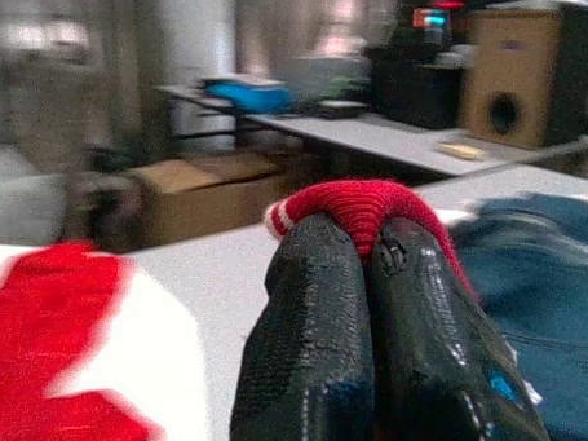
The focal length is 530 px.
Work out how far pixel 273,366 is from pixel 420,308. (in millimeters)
19mm
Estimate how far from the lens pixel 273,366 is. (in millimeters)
61mm
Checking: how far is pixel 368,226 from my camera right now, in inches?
3.3in
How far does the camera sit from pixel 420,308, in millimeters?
65mm
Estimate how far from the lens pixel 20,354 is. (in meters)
0.429m
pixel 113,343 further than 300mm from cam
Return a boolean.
true
